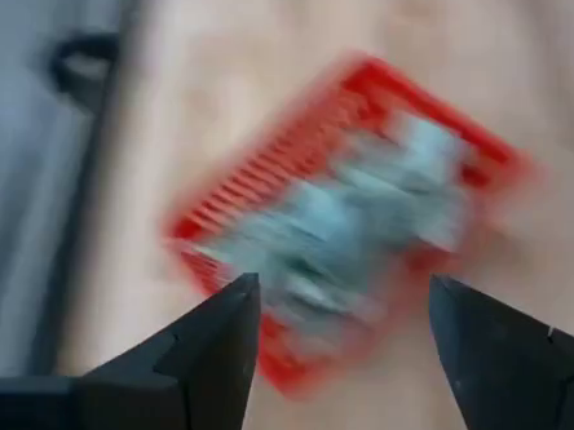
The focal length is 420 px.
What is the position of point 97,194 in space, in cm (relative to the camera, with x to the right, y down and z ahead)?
(-14.1, -1.5, 32.0)

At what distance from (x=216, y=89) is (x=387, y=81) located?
0.504ft

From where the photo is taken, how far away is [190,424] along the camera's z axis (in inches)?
2.38

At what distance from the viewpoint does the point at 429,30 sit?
29.5 centimetres

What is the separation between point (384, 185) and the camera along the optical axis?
191 millimetres

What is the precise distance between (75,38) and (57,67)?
3.1cm

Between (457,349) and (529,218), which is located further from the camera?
(529,218)

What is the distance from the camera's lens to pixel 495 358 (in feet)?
0.240

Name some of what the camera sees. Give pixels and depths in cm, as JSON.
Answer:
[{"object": "basket", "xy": [344, 229], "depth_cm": 18.8}]

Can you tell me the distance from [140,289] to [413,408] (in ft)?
0.600

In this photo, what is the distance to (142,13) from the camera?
1.300 feet

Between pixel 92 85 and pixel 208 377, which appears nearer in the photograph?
pixel 208 377

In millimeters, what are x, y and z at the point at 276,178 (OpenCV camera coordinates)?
(-6, -21, 241)

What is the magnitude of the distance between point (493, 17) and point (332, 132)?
5.96 inches

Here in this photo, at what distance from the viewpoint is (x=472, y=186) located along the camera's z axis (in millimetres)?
199

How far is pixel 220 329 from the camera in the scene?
0.074 m

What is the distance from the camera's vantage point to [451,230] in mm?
179

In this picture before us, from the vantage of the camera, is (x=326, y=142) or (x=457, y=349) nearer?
(x=457, y=349)
